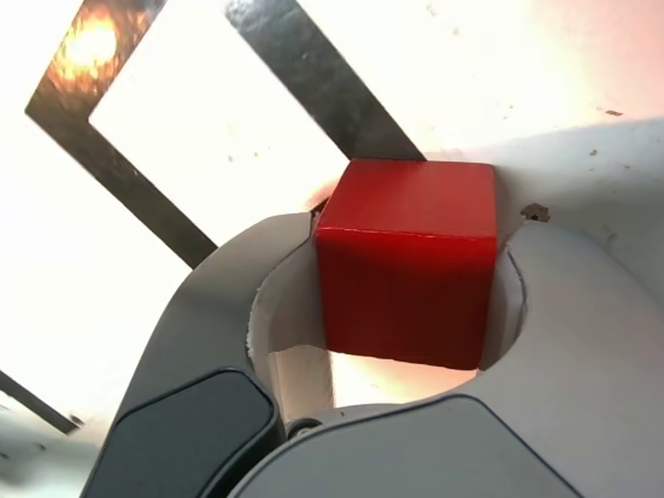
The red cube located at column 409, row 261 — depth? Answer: 102 mm
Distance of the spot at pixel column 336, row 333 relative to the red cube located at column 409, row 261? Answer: 29 mm
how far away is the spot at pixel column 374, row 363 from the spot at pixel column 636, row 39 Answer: 128 mm
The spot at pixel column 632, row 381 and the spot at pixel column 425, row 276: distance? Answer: 46 mm
